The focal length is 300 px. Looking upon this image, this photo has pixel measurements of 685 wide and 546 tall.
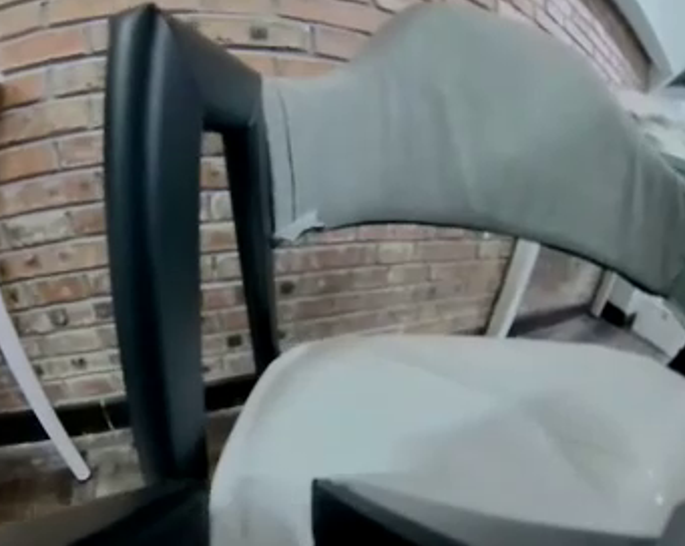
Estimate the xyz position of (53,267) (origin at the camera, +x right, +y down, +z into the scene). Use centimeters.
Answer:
(-49.9, -3.4, 38.7)

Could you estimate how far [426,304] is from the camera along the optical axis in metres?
0.895

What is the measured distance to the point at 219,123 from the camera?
0.130m

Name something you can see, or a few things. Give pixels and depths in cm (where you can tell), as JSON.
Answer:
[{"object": "backrest", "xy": [483, 153], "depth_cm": 34.2}, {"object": "cushion", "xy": [483, 436]}, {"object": "black armrest post", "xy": [155, 231]}]

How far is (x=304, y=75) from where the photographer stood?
515mm

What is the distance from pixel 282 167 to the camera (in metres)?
0.209

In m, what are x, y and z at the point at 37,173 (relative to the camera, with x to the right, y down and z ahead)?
(-0.467, -0.192, 0.334)

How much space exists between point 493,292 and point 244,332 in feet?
2.785

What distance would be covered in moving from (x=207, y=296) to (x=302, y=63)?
1.539 feet

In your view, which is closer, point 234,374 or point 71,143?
point 71,143

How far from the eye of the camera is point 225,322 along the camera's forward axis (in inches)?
23.65

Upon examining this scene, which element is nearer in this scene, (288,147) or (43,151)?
(288,147)

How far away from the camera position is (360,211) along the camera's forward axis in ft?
0.972

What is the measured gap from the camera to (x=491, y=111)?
334 millimetres

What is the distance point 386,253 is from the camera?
0.749 meters

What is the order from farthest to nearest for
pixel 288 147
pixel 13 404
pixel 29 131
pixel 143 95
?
pixel 13 404, pixel 29 131, pixel 288 147, pixel 143 95

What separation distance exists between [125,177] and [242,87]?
0.090 m

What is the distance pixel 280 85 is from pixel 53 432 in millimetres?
648
